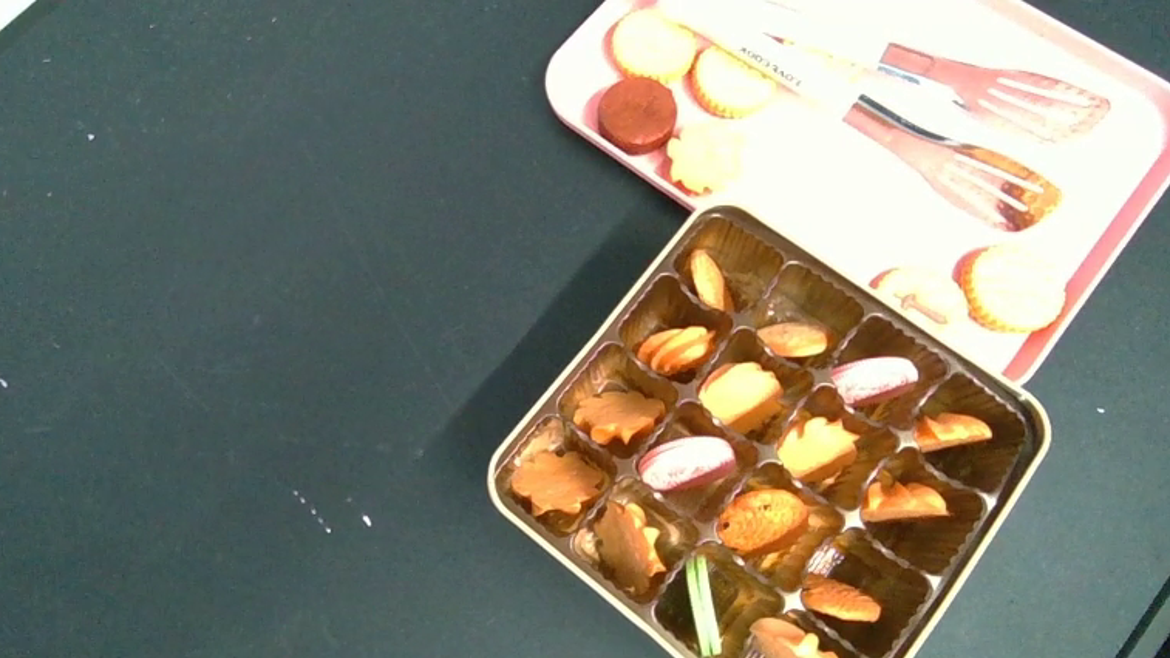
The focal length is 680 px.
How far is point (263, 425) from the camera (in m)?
0.360
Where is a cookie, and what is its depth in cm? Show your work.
Pixel: (1013, 289)
Opposite edges: (963, 289), (1064, 289)
Apparent size = 1064 - 963 = 101 px
Real size ≈ 4.9 cm
Distance from the camera = focal length · real size / apparent size = 680 · 4.9 / 101 = 33.0 cm
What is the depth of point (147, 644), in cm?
33.6
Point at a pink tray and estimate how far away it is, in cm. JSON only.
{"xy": [835, 193], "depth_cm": 36.6}
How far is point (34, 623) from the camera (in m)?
0.342
